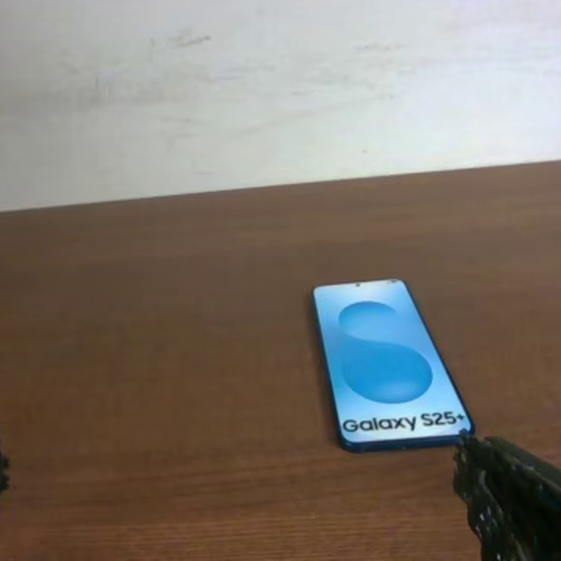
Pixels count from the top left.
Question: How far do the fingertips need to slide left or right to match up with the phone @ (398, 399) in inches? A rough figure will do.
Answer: right: 4 inches

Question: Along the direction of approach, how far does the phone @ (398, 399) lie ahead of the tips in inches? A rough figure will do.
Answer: 7 inches

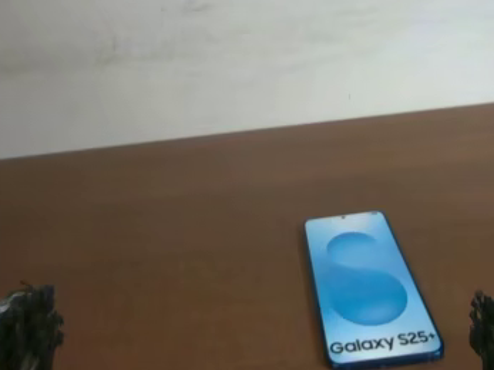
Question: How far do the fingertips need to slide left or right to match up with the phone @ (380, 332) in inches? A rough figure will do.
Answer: right: 3 inches

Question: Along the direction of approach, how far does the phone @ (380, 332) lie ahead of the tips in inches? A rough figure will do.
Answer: 6 inches

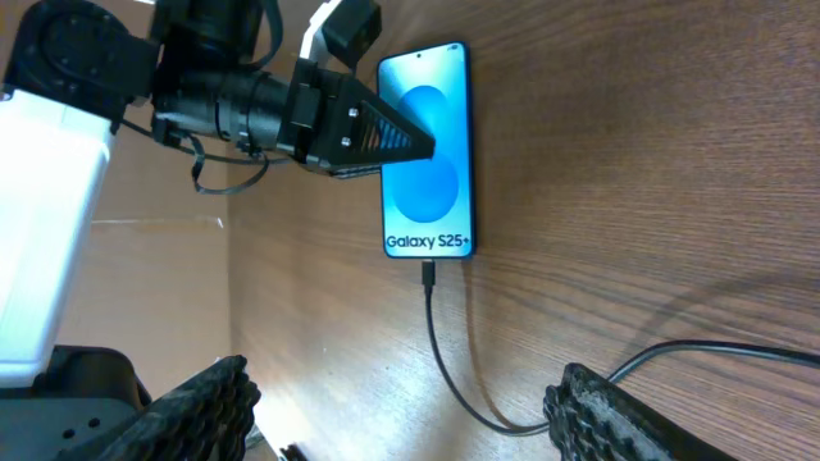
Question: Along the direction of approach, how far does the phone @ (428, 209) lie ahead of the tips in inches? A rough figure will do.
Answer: 9 inches

